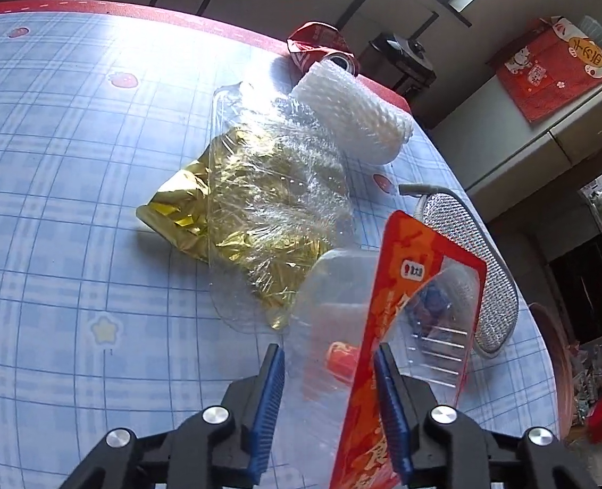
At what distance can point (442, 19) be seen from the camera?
112.5cm

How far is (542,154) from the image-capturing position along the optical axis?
1176 mm

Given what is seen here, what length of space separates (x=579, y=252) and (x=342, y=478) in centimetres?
342.6

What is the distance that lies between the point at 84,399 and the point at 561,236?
139.25 inches

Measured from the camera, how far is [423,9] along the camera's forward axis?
107.2 centimetres

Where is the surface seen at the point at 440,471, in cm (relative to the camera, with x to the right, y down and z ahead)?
(3.0, 4.9, 5.4)

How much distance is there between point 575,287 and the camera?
231.5 centimetres

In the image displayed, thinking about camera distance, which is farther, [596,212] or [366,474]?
[596,212]

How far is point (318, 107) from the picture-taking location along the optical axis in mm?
262

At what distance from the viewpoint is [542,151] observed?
3.760ft

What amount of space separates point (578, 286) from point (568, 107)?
7.312ft

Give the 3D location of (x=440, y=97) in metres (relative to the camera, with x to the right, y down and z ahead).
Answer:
(0.753, -0.843, 1.579)

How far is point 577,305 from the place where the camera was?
7.481 ft

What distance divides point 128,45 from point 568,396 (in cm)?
87.0

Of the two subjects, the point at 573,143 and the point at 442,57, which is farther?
the point at 442,57

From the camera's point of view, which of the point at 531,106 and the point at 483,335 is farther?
the point at 531,106

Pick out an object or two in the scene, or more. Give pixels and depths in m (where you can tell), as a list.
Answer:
- red pack [364, 403]: 0.094 m
- tabletop [36, 199]

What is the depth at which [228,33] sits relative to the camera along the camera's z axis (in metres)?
0.344
